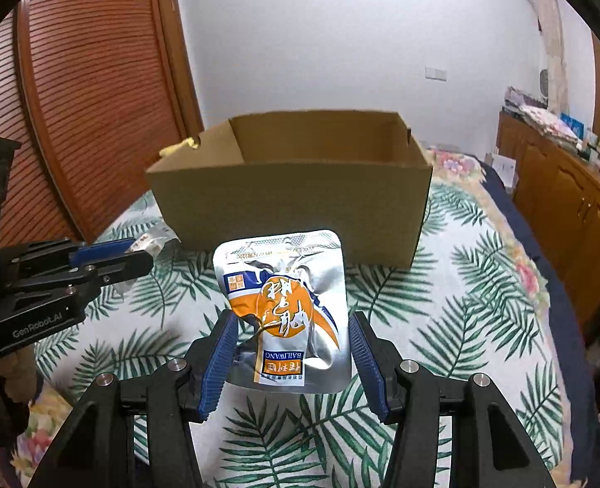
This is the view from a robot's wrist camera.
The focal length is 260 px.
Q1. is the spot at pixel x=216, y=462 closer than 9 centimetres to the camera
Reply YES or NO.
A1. NO

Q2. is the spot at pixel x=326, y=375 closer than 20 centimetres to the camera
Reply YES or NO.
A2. YES

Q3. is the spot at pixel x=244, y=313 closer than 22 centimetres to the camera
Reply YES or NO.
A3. YES

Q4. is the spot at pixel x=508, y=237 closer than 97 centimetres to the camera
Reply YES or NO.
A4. YES

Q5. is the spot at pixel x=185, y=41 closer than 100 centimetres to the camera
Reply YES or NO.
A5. NO

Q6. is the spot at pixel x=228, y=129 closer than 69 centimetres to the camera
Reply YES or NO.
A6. YES

